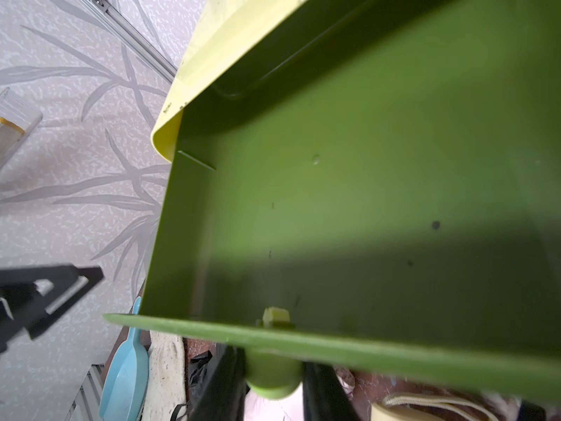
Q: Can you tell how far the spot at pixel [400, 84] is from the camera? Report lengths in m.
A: The spot at pixel [400, 84] sits about 0.110 meters away.
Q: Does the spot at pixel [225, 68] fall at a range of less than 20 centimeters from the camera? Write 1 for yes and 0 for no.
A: 1
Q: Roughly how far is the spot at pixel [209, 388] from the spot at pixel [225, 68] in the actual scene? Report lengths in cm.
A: Approximately 11.1 centimeters.
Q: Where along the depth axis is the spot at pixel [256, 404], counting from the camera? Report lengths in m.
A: Somewhere near 0.219 meters.
